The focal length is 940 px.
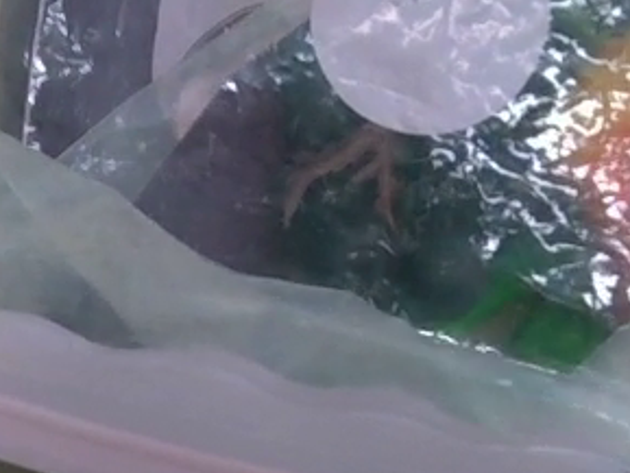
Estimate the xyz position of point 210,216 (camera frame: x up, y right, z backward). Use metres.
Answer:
(0.003, -0.019, -0.169)

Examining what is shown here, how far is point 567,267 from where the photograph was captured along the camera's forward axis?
18.4 cm

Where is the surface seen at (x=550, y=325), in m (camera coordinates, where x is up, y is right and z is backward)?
(-0.017, 0.043, -0.185)

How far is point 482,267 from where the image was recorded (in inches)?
7.11

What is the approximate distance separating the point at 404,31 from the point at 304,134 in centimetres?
2.5

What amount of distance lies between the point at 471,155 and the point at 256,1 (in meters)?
0.048

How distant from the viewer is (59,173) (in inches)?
6.41

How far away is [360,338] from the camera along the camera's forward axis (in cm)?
17.0

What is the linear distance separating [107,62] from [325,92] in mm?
39

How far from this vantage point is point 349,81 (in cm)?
17.1

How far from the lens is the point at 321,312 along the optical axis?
171 millimetres

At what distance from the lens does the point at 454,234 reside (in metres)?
0.179

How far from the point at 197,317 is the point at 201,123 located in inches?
1.37

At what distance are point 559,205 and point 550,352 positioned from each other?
0.027m

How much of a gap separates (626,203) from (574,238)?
0.012m

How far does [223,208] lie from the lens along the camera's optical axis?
0.169 meters

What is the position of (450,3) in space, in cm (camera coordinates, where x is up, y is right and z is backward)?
(4.0, 2.2, -17.6)

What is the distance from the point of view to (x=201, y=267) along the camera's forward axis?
0.544 ft
